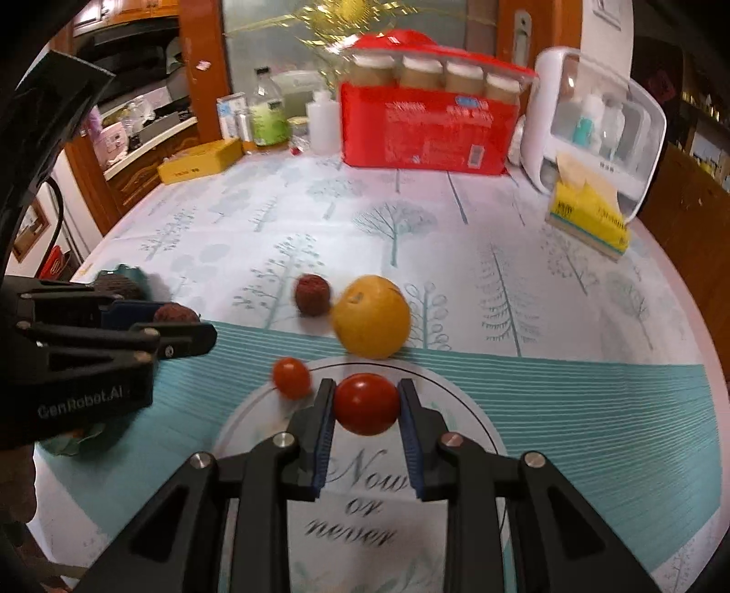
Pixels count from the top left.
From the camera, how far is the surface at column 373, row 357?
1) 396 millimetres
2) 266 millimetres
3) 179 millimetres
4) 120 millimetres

3) 179 millimetres

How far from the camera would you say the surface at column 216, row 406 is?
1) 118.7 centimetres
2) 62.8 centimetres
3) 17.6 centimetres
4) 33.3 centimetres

3) 17.6 centimetres

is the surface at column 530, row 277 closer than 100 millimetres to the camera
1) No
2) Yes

1) No

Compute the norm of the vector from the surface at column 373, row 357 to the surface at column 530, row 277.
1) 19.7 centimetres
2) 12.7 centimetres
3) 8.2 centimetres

1) 19.7 centimetres

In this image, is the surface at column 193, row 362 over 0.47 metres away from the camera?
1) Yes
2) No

2) No

